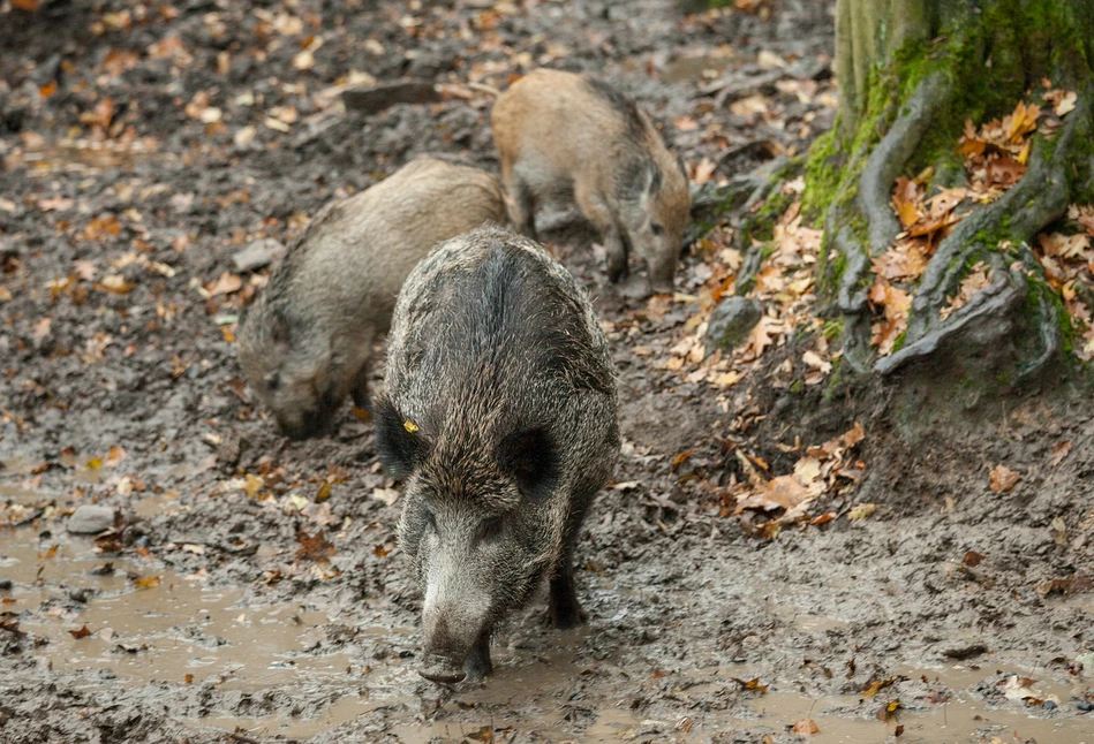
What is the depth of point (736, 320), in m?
13.148
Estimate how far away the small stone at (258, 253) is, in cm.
1785.9
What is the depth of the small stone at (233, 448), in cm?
1412.5
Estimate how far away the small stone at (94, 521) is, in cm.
1251.6
